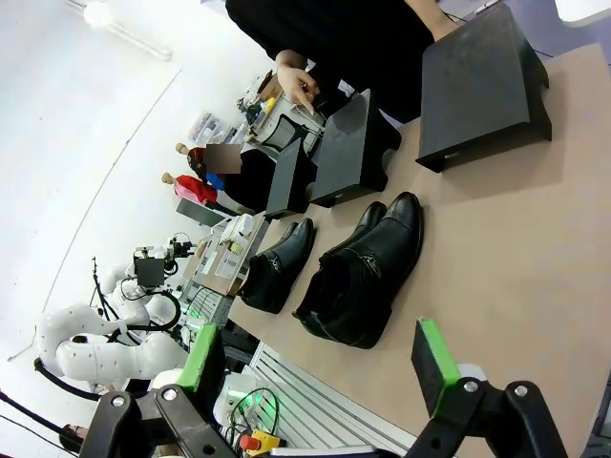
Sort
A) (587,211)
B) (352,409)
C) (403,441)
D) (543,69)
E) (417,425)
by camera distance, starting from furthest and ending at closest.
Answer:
(352,409) → (403,441) → (543,69) → (417,425) → (587,211)

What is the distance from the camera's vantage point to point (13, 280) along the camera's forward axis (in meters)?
3.61

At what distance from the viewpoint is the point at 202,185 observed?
4711 mm

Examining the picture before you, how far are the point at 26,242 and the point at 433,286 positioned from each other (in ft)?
17.29

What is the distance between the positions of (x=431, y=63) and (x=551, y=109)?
238 mm

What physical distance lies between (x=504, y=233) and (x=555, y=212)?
0.07 meters

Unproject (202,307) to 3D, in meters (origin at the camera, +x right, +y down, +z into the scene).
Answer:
(-0.778, 0.548, 2.486)

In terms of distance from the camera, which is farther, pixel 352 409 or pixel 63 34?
pixel 63 34

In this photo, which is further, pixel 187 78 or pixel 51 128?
pixel 187 78

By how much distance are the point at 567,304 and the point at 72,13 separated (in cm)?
641.1

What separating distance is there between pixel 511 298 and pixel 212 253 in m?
2.99

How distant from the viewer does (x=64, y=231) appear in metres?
4.02

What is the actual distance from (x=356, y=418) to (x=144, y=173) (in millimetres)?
4817

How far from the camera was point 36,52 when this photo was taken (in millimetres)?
3561

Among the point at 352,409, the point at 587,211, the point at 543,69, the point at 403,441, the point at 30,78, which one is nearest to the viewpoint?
the point at 587,211

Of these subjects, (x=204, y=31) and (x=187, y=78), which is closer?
(x=204, y=31)

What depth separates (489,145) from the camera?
480 millimetres

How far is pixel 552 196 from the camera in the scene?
340 millimetres

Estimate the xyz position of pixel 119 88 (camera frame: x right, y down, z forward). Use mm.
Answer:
(-2783, -2193, 4310)

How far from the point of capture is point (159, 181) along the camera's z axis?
15.434ft

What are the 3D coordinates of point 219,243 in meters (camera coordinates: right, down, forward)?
(-0.725, 0.073, 2.816)

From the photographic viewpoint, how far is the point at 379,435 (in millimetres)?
559

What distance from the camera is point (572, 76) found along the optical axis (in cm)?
36.3
